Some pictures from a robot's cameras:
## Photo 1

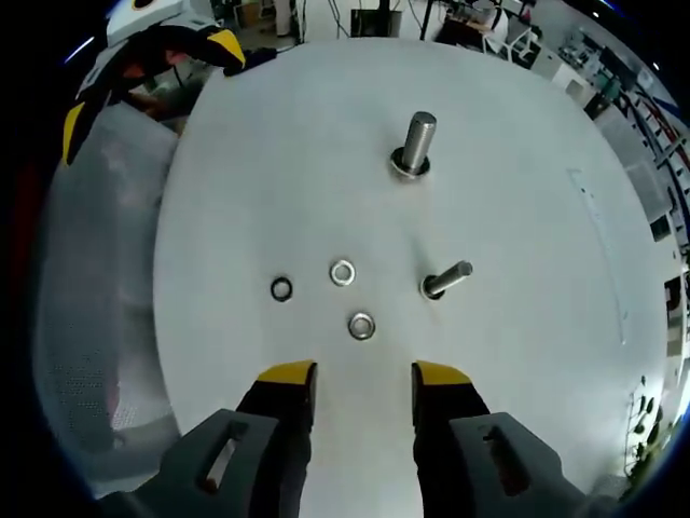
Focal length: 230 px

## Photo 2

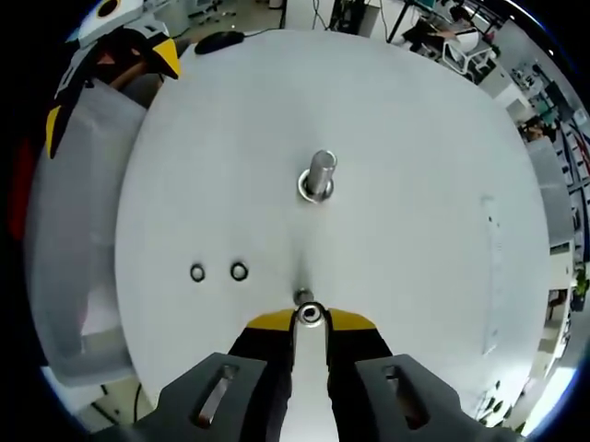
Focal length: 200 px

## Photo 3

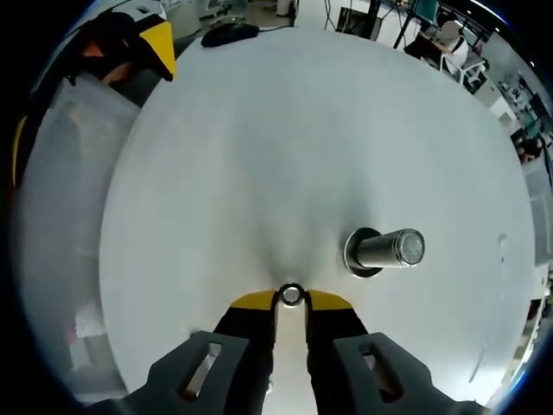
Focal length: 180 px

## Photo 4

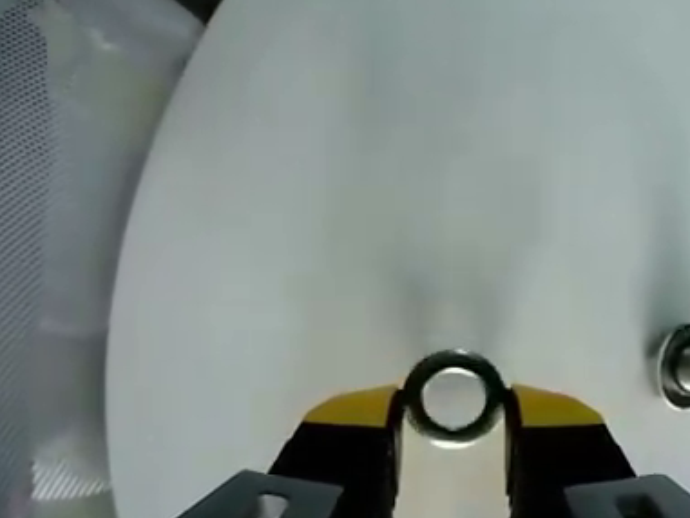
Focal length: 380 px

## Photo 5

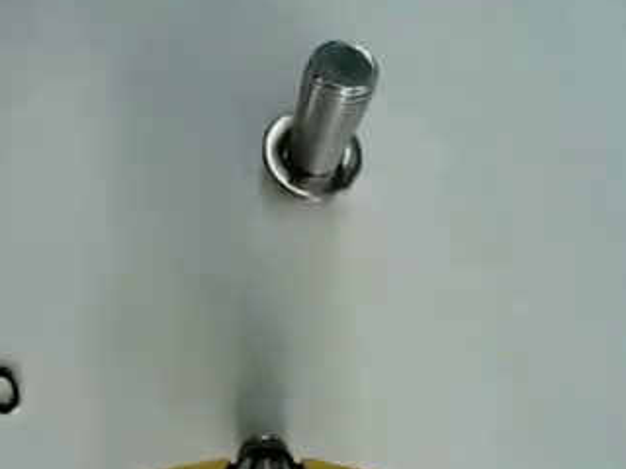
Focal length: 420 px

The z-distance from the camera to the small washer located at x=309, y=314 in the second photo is 10.9 cm.
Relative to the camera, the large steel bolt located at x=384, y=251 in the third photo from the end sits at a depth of 7.9 cm.
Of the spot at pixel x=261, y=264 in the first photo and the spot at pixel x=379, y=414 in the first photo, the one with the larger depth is the spot at pixel x=261, y=264 in the first photo.
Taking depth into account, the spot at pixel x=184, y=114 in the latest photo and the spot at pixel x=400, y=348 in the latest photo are 12.6 cm apart.
